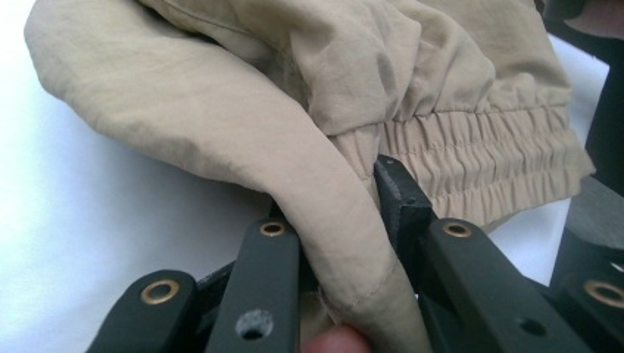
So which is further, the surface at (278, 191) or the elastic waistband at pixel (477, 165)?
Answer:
The elastic waistband at pixel (477, 165).
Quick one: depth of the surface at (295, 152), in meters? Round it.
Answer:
Around 0.08 m.
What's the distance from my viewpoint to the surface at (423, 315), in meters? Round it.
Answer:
Depth: 0.07 m.
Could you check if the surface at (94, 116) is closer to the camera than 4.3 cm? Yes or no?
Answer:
no
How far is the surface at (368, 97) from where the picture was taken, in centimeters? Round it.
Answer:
Somewhere near 10 cm.
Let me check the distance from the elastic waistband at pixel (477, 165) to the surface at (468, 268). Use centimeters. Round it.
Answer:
I get 11 cm.
